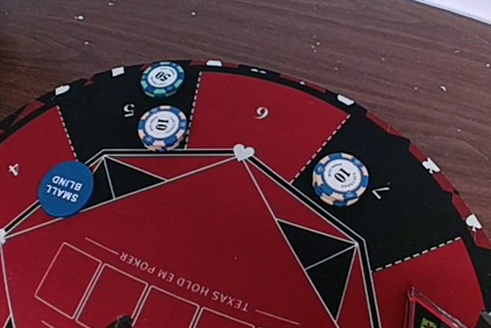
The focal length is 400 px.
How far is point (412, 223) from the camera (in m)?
0.280
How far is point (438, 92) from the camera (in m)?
0.376
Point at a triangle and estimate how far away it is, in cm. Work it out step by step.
Position in the image: (327, 277)
Edge pixels: (307, 273), (346, 284)
Apparent size = sqrt((346 - 307)**2 + (284 - 273)**2) = 41 px
Real size ~ 2.6 cm
Depth = focal length * real size / apparent size = 400 * 2.6 / 41 = 25.4 cm
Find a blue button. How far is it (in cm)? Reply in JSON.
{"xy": [67, 185], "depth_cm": 26.2}
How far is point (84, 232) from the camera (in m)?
0.246
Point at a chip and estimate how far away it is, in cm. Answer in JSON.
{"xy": [163, 77], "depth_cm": 33.8}
